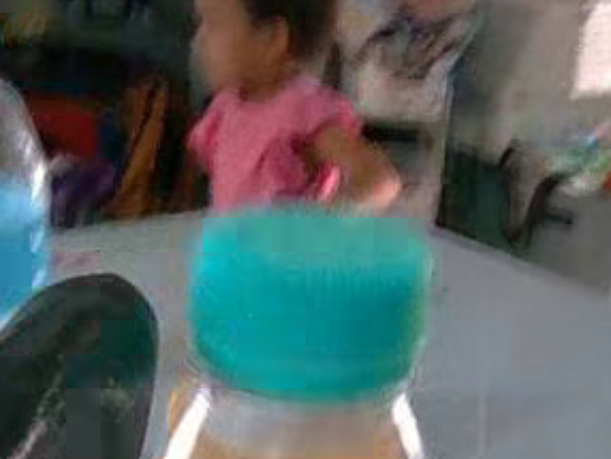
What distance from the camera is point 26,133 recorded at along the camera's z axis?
0.311 meters

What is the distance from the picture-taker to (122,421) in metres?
0.090

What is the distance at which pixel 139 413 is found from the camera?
0.319 feet

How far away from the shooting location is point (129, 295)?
0.310 feet
